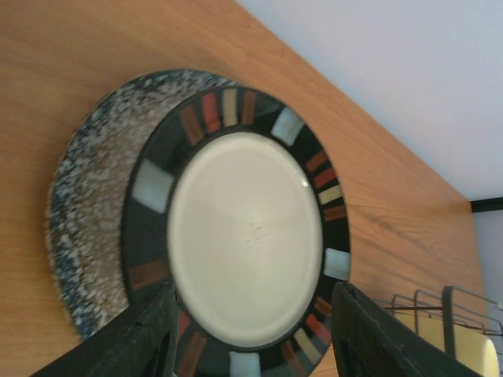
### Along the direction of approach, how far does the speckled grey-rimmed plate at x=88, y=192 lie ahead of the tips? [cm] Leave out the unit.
10.8

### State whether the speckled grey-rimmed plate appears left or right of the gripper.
left

